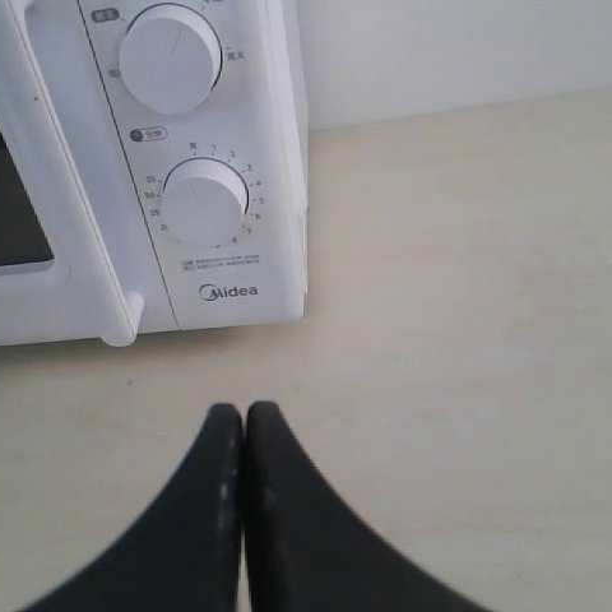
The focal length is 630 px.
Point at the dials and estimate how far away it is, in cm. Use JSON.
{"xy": [204, 204], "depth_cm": 32.8}
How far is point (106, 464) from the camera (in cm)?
34.6
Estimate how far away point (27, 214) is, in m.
0.344
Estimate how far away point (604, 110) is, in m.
0.580
